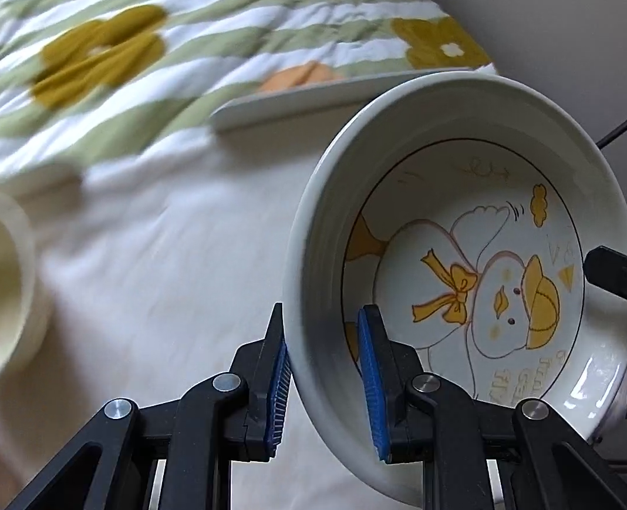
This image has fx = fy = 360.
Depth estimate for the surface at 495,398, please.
12.7 centimeters

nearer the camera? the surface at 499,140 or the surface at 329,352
the surface at 329,352

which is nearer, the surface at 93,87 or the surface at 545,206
the surface at 545,206

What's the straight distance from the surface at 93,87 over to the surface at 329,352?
56.5 centimeters

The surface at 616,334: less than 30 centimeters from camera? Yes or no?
yes

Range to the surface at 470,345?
12.9 centimeters

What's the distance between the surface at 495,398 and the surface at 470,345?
2.7 centimeters

